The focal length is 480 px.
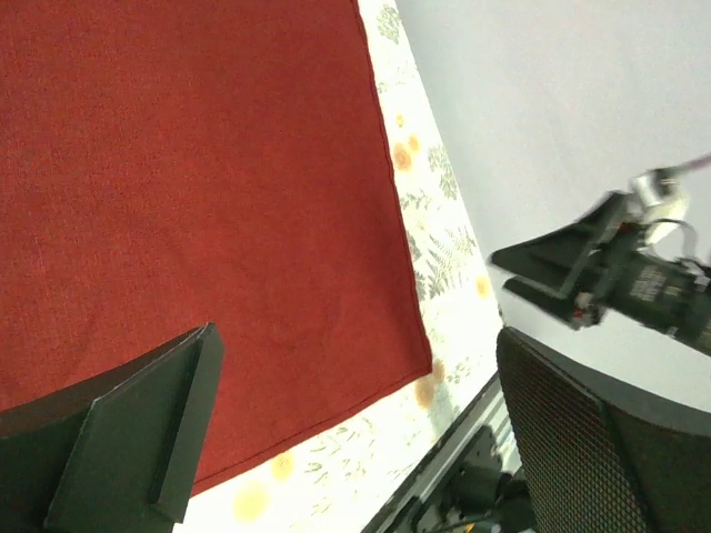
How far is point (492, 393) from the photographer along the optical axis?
0.70 m

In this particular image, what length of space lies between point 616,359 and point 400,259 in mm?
418

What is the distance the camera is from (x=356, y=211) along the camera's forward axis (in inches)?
21.75

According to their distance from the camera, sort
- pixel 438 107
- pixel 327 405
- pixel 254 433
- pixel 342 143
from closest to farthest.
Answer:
pixel 254 433 < pixel 327 405 < pixel 342 143 < pixel 438 107

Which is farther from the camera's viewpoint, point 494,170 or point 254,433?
point 494,170

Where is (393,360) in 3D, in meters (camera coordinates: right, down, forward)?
(0.045, 0.110, 0.557)

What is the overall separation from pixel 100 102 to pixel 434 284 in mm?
435

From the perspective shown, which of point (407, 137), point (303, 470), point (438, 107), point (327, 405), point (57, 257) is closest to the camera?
point (57, 257)

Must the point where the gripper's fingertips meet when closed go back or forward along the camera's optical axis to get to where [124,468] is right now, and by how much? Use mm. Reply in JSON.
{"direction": "back", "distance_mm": 59}

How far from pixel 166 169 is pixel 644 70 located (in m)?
0.58

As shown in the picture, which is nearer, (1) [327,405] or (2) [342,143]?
(1) [327,405]

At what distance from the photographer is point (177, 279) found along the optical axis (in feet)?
1.27

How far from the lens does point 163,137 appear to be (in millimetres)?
400

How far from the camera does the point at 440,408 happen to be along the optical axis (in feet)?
1.99

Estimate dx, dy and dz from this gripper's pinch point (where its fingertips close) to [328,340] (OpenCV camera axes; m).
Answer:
(-0.028, 0.056, 0.342)

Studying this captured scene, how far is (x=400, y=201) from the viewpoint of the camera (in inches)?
24.28

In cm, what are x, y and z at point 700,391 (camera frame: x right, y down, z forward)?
(50.6, 18.3, 68.3)

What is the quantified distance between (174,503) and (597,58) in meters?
0.70

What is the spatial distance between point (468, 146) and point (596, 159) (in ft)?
0.63

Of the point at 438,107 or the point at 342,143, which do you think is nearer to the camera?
the point at 342,143

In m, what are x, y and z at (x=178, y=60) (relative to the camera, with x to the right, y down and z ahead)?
(-0.155, -0.181, 0.421)

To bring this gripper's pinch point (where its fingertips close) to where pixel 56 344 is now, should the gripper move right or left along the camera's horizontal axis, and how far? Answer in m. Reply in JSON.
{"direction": "left", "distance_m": 0.200}

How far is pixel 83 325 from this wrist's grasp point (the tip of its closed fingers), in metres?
0.27

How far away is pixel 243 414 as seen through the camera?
409 millimetres

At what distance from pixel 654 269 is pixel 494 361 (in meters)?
0.36

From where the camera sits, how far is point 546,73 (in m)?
0.66

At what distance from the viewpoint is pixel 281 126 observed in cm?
49.3
